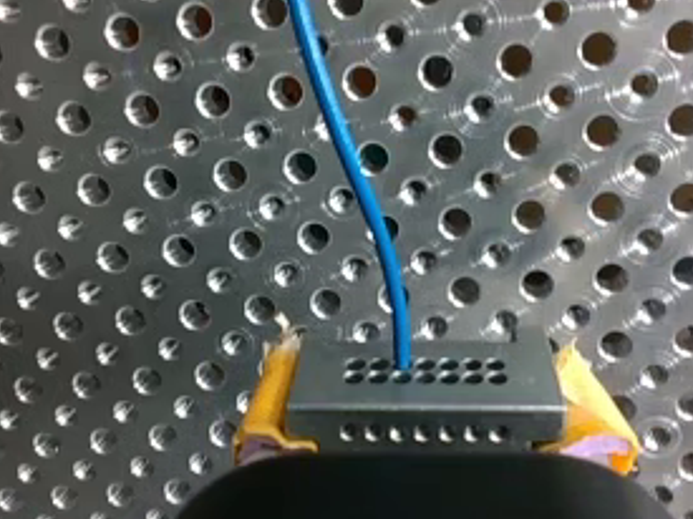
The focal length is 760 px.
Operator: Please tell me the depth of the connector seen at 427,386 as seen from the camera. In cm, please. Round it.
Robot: 12cm
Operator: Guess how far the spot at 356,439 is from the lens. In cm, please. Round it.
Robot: 12cm
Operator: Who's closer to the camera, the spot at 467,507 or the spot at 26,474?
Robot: the spot at 467,507
